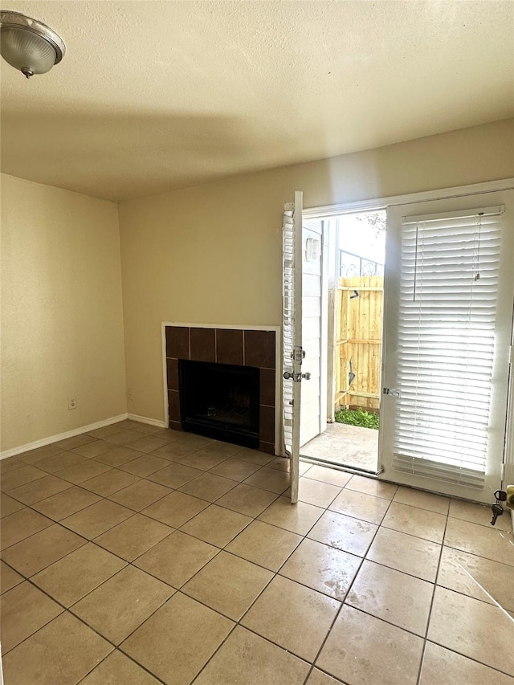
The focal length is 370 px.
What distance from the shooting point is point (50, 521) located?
2371mm

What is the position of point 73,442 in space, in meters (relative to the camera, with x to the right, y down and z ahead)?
(-1.87, 1.01, 3.74)

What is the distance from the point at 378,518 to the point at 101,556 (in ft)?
5.56

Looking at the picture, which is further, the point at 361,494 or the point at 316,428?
the point at 316,428

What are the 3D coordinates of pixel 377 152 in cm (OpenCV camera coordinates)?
(89, -141, 273)

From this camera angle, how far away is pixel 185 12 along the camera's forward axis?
1.45 meters

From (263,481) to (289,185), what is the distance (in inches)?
96.8

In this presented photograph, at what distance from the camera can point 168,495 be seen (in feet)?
8.77

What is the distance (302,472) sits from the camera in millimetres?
3070

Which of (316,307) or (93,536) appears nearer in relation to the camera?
(93,536)

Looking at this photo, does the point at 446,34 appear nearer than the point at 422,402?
Yes

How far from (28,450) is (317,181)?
359cm

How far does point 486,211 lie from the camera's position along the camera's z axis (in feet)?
7.75

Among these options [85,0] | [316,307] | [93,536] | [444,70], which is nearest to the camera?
[85,0]

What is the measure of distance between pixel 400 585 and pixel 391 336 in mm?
1597

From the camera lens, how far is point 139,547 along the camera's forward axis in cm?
211

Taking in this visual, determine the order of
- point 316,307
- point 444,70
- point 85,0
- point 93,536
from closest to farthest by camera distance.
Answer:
point 85,0 → point 444,70 → point 93,536 → point 316,307

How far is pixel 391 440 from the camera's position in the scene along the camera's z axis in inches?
112

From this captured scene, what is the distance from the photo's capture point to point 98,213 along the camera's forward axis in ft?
13.3

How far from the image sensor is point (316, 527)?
2.29 meters

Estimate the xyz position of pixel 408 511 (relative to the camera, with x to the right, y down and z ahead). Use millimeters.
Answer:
(1020, 1136, 2477)

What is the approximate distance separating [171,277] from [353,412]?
9.50 feet

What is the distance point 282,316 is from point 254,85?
5.76 ft
